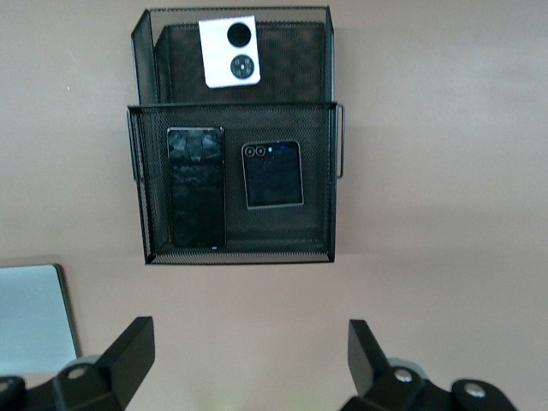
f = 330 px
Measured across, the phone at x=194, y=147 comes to 68 millimeters.
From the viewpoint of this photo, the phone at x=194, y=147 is 409 millimeters away.
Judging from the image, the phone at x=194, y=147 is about 153 millimeters long.
